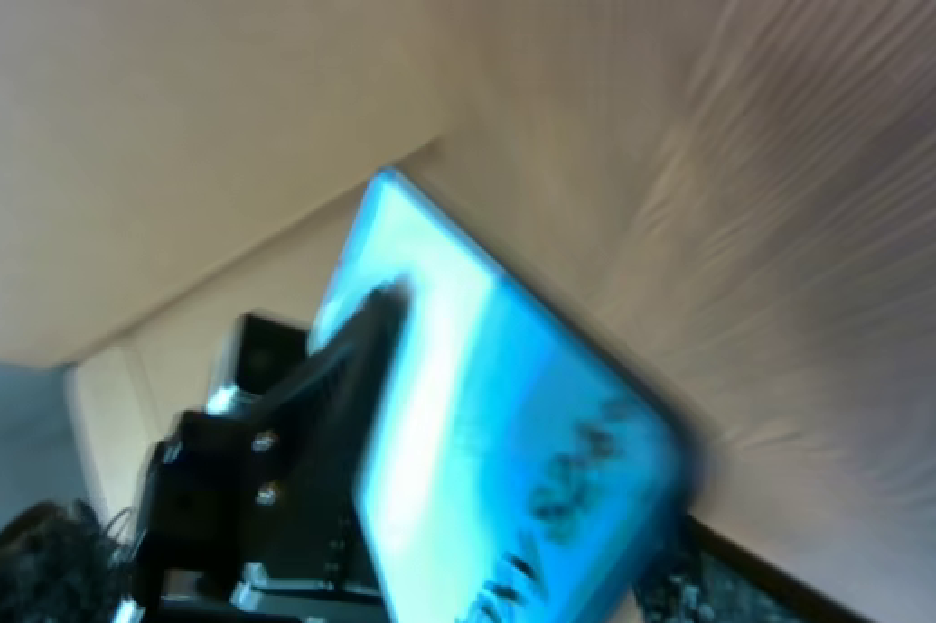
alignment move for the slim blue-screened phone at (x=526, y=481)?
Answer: Move 2.2 centimetres right and 0.8 centimetres up to align with the slim blue-screened phone.
